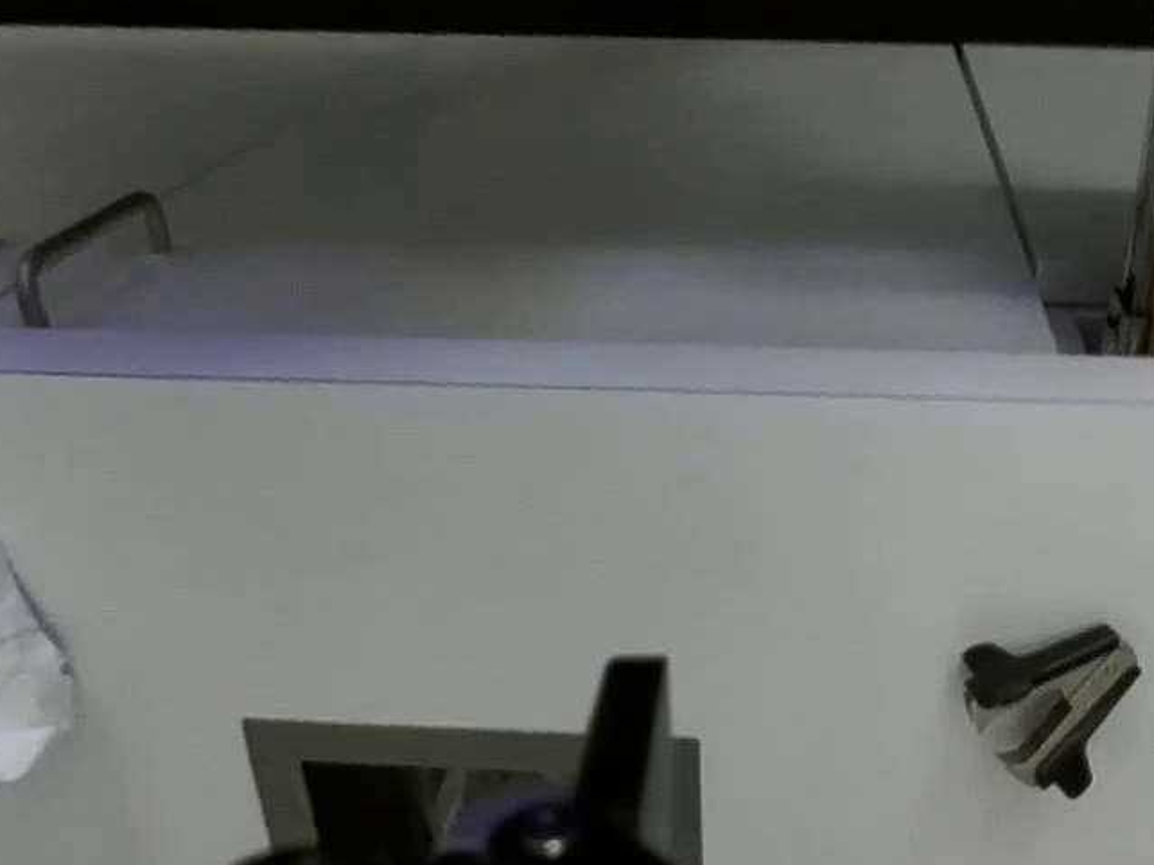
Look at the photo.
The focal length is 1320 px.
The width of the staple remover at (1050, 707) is 4.9 cm.
